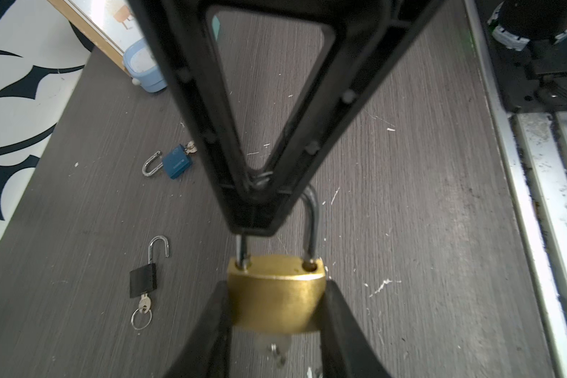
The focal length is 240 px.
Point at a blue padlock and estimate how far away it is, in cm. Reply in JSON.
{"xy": [176, 160], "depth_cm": 34.0}
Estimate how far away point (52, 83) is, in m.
0.52
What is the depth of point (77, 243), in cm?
35.4
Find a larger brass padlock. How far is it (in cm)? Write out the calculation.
Location: (277, 300)
Opposite edges: (227, 268), (316, 258)
Size in pixels = sqrt((316 - 227)^2 + (268 - 258)^2) = 90 px
Actual size ≈ 3.3 cm
Depth = focal length * actual size / size in pixels = 240 * 3.3 / 90 = 8.8 cm
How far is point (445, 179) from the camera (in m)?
0.24
